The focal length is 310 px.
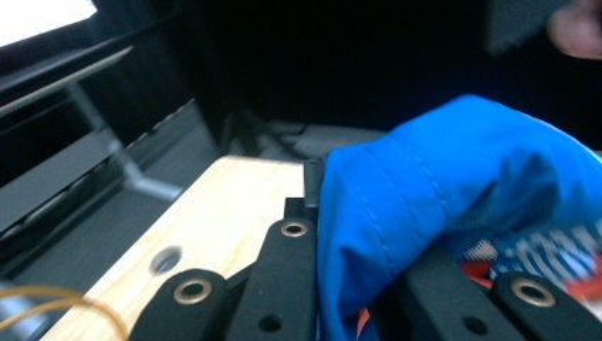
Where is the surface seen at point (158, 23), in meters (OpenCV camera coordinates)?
(-0.560, -0.578, 1.199)

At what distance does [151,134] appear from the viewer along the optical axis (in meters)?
2.368

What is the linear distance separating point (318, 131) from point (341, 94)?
1.044 feet

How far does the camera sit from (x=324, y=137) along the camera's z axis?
1687mm

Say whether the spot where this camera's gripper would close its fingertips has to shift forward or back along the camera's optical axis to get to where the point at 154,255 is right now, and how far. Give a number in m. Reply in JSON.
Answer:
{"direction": "forward", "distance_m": 0.367}

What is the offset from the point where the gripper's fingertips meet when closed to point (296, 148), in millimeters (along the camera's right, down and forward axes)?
(-37, -128, 1543)

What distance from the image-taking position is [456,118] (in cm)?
7.6

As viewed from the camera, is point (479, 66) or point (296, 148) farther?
point (296, 148)

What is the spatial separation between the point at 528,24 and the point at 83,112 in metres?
1.798

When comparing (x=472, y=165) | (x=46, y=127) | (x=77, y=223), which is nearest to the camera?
(x=472, y=165)

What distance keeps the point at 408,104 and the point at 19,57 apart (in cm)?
180.7

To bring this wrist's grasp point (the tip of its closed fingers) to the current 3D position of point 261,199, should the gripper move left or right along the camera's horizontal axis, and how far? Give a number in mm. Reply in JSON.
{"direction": "left", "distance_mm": 76}

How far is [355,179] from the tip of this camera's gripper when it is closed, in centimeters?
4.3

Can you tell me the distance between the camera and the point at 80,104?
1.461m

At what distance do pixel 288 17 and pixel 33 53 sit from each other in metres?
1.284

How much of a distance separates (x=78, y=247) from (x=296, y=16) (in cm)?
151.0

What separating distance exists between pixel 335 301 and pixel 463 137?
0.047m

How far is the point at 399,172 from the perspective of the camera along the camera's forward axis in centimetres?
6.8

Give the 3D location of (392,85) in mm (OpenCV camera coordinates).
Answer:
(398, -370, 1341)

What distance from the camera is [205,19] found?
50.79 inches

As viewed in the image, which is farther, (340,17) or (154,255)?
(340,17)

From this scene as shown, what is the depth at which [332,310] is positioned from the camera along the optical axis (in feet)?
0.200

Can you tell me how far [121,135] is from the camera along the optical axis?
83.85 inches

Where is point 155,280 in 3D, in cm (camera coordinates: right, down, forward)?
(-20.9, 15.7, 44.0)

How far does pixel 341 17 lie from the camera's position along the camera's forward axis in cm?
124.7

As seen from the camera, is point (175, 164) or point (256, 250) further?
point (175, 164)

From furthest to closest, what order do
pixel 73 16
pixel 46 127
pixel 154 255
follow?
pixel 46 127 > pixel 73 16 > pixel 154 255
